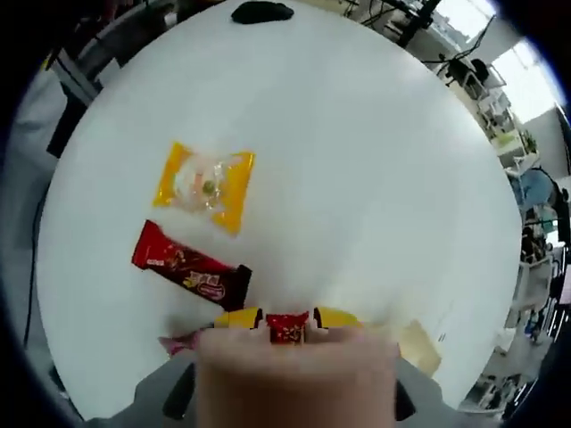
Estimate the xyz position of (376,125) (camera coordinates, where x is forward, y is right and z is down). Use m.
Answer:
(0.165, 0.092, -0.100)

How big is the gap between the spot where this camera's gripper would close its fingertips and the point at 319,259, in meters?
0.03

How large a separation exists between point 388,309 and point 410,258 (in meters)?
0.06

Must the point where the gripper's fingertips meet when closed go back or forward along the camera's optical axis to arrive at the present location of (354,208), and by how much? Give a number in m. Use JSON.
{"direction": "forward", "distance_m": 0.022}

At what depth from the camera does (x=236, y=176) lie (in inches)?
4.71

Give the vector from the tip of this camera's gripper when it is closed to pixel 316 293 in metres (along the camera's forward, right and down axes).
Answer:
(0.010, 0.010, 0.002)

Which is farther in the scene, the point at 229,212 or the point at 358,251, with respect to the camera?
the point at 358,251

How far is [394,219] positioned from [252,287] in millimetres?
137

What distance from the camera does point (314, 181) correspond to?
0.15 metres

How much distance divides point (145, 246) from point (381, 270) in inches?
7.62

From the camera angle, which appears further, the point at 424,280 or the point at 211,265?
the point at 424,280

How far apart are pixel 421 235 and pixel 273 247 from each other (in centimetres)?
15.1

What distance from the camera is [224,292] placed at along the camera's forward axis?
0.375ft

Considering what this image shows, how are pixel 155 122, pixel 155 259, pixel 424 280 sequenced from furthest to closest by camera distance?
pixel 424 280
pixel 155 122
pixel 155 259

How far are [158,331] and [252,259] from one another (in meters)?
0.11

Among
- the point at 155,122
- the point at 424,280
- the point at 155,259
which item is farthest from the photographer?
the point at 424,280

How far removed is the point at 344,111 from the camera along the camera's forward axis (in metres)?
0.16

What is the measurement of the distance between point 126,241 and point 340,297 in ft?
0.61

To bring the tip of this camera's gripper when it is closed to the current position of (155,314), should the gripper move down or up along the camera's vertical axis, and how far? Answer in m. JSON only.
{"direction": "down", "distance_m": 0.023}

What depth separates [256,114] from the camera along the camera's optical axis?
145mm

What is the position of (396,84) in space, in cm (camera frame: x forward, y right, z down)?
(18.5, 15.5, -19.5)

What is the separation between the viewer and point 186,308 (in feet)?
0.40

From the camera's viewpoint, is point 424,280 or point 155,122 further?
point 424,280

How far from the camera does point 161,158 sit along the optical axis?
0.13 meters

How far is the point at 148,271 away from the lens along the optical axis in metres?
0.12

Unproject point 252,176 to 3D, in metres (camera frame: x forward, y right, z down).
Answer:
(0.139, -0.028, -0.034)

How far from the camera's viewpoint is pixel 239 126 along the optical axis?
0.14m
